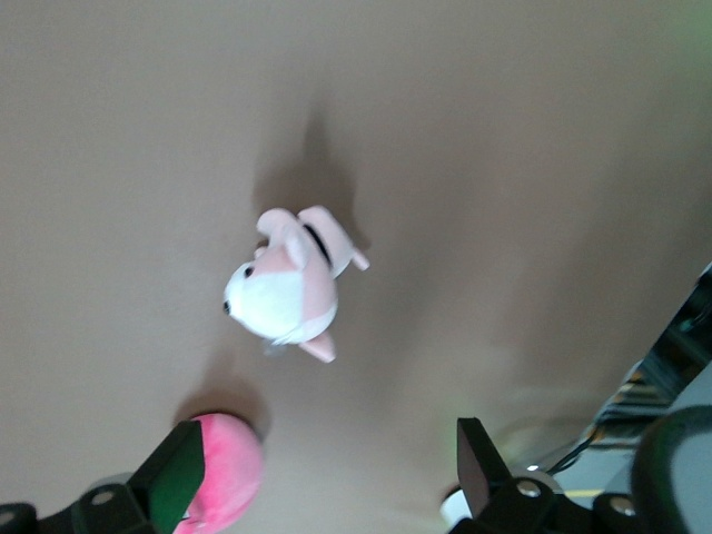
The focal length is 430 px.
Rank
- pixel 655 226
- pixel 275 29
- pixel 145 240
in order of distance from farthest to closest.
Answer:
pixel 655 226
pixel 145 240
pixel 275 29

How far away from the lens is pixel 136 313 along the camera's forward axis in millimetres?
577

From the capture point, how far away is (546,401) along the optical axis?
828 millimetres

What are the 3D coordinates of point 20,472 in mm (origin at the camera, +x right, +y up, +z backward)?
(-552, -332, -697)

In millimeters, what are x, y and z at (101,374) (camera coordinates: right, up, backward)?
(-374, -154, -621)

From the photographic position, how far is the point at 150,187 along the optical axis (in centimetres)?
49.6

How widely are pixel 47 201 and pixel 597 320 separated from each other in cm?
82.0

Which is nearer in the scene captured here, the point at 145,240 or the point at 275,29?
the point at 275,29

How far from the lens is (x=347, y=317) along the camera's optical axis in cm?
63.9

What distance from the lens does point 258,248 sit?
0.552 m

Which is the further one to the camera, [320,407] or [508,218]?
[320,407]

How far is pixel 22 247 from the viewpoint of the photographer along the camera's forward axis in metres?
0.508

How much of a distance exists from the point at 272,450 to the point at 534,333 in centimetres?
50.3

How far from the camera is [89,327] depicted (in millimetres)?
578

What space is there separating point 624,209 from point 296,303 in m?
0.502

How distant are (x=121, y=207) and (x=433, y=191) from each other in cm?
37.9

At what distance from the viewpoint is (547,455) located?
93.2 centimetres

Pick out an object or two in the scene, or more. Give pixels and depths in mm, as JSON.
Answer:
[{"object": "toy", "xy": [228, 463], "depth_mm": 637}]
